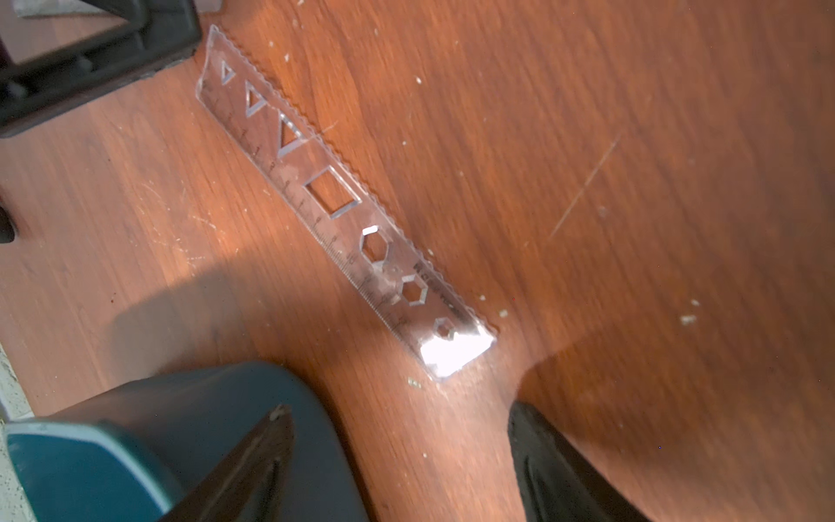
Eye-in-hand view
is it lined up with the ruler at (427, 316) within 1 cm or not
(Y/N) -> N
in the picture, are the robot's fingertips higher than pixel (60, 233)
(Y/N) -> N
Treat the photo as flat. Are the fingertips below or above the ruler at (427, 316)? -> below
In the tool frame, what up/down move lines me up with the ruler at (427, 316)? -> up: 2.2 cm
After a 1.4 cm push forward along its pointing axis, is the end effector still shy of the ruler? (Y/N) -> Y
